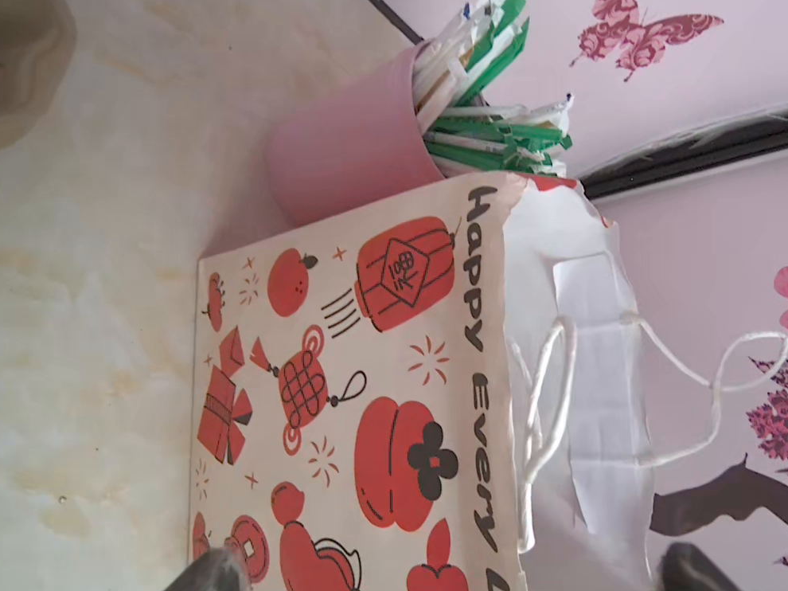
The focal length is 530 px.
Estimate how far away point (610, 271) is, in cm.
31.7
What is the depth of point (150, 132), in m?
0.37
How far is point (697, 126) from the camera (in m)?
0.87
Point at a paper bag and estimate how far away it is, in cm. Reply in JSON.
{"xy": [375, 323], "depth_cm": 26.5}
